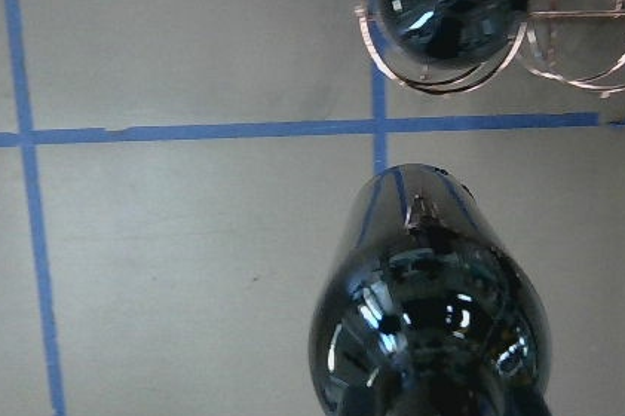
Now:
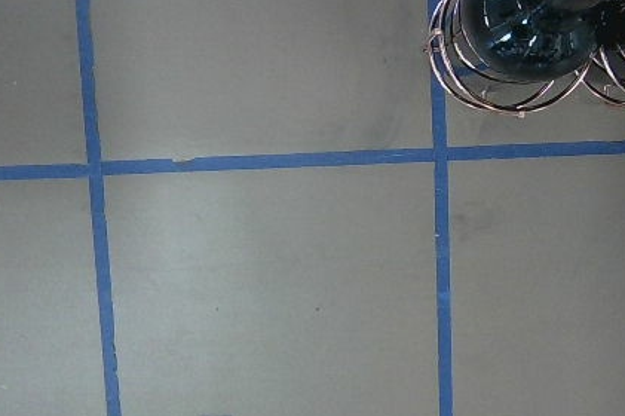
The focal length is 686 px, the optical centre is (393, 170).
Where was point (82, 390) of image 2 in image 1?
[23, 355]
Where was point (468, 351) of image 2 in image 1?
hidden
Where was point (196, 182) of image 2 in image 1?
[130, 151]
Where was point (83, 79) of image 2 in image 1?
[10, 45]
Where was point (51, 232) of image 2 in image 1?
out of view
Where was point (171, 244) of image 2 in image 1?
[106, 213]
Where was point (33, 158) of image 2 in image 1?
out of view
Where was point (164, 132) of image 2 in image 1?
[95, 101]
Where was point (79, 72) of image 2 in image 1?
[5, 37]
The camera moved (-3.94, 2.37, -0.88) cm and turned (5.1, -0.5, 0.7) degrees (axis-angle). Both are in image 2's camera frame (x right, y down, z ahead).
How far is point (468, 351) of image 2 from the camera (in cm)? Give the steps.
Same point in image 1: hidden, so can't triangulate
Depth by eye ≈ 50.6 cm
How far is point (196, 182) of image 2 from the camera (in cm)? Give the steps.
Same point in image 1: (130, 151)
Lens distortion: small
With the camera's turn undone = (130, 151) rotated by (-5.1, 0.5, -0.7) degrees = (137, 215)
Parallax in x = 137 − 196 = -59 px
Pixels from centre = 137 − 393 = -256 px
Depth = (focal length × move right − pixels from centre × move ahead) / parallax = (686 × (-3.94) − (-256) × (-0.88)) / (-59) = (-2702.84 − 225.28) / (-59) = -2928.12 / (-59) = 49.6 cm
